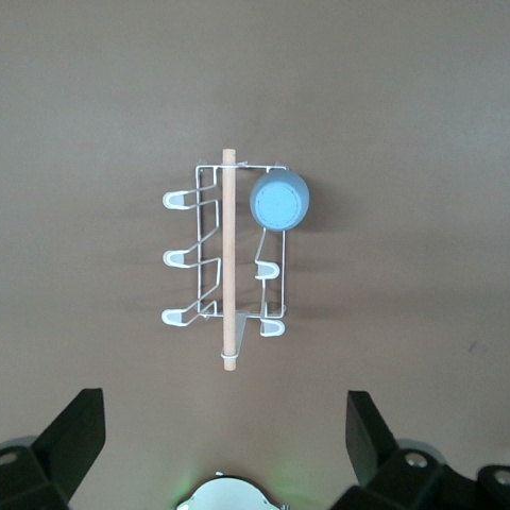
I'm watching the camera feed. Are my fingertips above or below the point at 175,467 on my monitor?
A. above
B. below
A
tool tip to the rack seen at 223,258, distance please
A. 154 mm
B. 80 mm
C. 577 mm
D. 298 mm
D
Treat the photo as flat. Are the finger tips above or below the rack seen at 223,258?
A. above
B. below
B
